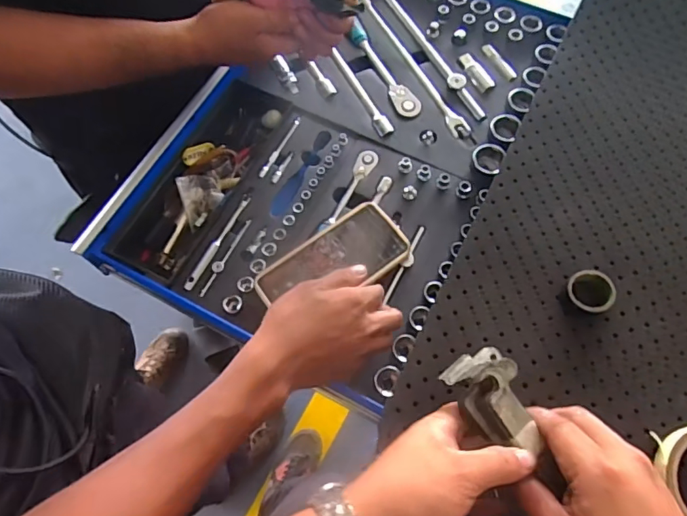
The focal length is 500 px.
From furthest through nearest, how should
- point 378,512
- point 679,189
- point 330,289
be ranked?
point 679,189, point 330,289, point 378,512

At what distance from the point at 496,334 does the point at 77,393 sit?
1.223ft

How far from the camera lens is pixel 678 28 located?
22.96 inches

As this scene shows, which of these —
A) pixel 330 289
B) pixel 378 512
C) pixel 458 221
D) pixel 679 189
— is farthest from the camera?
pixel 458 221

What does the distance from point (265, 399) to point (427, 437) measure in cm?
13.3

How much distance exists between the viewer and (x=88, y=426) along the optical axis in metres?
0.435

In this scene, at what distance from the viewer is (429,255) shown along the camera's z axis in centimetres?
57.4

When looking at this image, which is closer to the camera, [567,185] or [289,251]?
[567,185]

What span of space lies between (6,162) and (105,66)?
1288 millimetres

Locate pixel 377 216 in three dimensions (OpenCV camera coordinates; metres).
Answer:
(0.039, -0.047, 0.576)

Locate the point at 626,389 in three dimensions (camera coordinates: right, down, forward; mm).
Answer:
(242, 112, 432)

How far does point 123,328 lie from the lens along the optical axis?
55.1cm

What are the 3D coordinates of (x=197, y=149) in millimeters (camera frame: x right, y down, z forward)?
(-189, -139, 645)

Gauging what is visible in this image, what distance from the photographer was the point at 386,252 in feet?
1.837

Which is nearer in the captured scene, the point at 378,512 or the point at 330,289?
the point at 378,512

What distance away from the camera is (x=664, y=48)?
0.576 m

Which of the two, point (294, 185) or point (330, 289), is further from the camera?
point (294, 185)

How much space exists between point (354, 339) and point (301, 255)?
0.144 m

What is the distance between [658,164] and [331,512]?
1.524 ft

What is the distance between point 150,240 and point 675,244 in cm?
55.8

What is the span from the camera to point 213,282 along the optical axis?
566 mm

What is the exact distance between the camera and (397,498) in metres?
0.301

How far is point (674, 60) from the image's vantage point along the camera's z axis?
57.1cm
